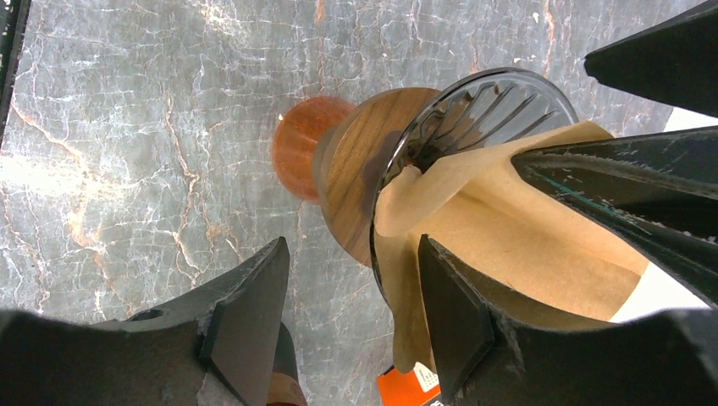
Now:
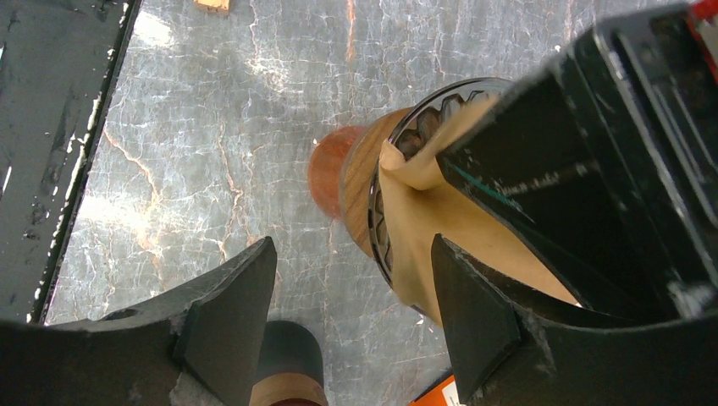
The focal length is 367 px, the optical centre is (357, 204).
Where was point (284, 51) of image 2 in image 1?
[241, 8]
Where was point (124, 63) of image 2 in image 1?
[31, 16]
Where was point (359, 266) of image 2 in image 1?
[330, 250]
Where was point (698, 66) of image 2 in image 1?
moved
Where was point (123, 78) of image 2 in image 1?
[31, 36]
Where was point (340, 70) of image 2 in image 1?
[308, 34]
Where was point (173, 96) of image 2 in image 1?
[103, 61]
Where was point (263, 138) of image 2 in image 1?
[221, 113]
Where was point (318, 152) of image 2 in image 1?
[283, 129]
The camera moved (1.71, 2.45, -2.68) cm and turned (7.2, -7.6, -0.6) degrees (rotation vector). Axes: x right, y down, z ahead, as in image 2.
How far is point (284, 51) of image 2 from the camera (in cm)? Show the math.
In image 1: (241, 8)
Lens distortion: small
Without the rotation = (241, 8) rotated by (-7.2, 7.6, 0.6) degrees = (299, 68)
Shift in y = 68 - 51 = 17 px
Pixels from centre = 68 - 204 = -136 px
Depth = (focal length × move down - pixels from centre × move ahead) / shift = (367 × 2.45 - (-136) × (-2.68)) / 17 = (899.15 - 364.48) / 17 = 534.67 / 17 = 31.5 cm
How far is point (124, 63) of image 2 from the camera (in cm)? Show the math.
In image 1: (31, 16)
Lens distortion: small
Without the rotation = (31, 16) rotated by (-7.2, 7.6, 0.6) degrees = (124, 83)
Shift in y = 83 - 63 = 20 px
Pixels from centre = 83 - 204 = -121 px
Depth = (focal length × move down - pixels from centre × move ahead) / shift = (367 × 2.45 - (-121) × (-2.68)) / 20 = (899.15 - 324.28) / 20 = 574.87 / 20 = 28.7 cm
